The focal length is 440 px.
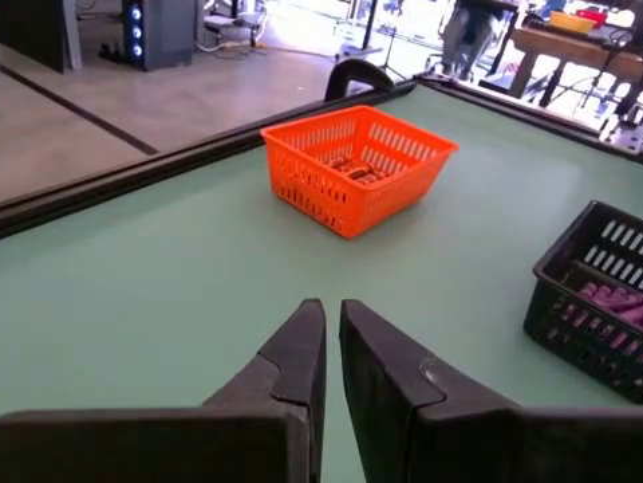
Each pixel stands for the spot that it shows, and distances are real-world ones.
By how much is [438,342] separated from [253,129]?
0.30 metres

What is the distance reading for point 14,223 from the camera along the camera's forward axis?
283mm

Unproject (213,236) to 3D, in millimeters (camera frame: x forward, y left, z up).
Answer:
(325, 82, 4)

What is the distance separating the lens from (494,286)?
0.34m

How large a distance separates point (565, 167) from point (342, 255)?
1.310ft

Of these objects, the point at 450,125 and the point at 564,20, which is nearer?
the point at 450,125

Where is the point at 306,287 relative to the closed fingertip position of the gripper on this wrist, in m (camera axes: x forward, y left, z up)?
(0.186, 0.014, -0.011)

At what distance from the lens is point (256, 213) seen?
36.1cm

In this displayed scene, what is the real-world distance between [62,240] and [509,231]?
0.38 meters

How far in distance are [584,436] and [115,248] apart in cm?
30.0

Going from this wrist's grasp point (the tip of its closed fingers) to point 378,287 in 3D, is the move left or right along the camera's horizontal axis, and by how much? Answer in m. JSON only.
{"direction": "right", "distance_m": 0.037}

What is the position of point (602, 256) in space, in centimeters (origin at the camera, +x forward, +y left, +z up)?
(37.8, -23.5, -1.3)

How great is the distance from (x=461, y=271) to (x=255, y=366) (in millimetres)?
303

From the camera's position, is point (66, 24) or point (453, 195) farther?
point (66, 24)

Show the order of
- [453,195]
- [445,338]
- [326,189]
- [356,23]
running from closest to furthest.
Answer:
[445,338], [326,189], [453,195], [356,23]

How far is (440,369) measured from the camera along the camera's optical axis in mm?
70

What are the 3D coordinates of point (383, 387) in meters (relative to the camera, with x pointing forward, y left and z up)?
(0.071, -0.010, -0.023)

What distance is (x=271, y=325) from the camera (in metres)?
0.26

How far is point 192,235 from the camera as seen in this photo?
0.32 meters

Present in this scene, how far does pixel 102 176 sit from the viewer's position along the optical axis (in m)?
0.34

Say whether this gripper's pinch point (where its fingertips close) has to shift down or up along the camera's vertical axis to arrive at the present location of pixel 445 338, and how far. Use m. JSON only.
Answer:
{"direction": "down", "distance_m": 0.042}

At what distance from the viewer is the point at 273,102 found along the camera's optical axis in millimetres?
2730

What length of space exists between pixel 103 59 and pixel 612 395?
3.33 metres

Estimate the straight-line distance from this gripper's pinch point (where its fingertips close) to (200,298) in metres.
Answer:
0.18

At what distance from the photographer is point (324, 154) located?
0.44 metres

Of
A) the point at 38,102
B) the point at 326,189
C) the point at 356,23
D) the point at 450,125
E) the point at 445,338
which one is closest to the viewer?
the point at 445,338

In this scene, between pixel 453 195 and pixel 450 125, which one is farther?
pixel 450 125
